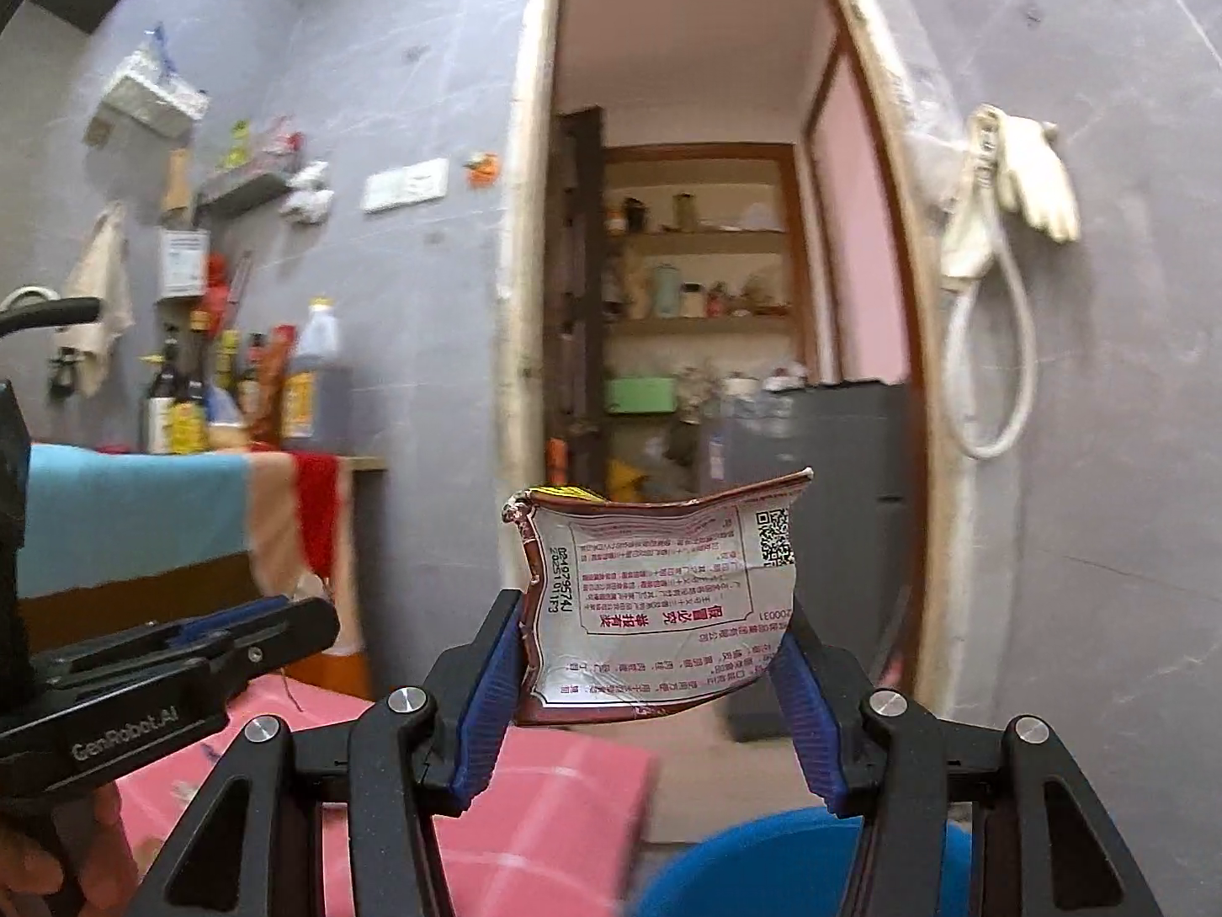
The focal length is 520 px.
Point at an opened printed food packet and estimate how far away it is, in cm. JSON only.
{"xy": [658, 611], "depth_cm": 10.4}
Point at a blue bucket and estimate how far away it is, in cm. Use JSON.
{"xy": [778, 897], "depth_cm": 34.0}
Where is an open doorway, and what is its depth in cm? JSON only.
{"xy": [713, 375], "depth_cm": 198.8}
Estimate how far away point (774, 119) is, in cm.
187.6
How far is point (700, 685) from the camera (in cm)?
10.0
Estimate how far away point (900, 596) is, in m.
1.094
